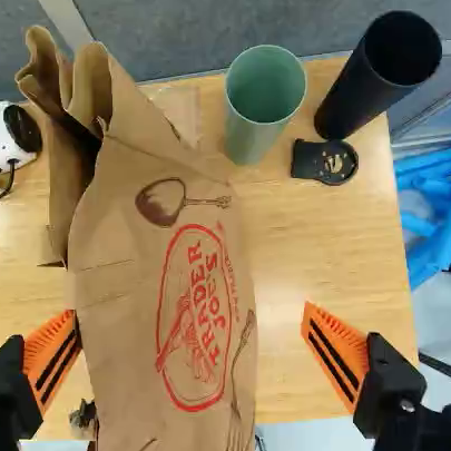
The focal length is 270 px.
* **the black cup at (396, 54) width (real):** 3 inches
* **camera proximity the bag at (162, 298) vs the green cup at (266, 81):** the bag
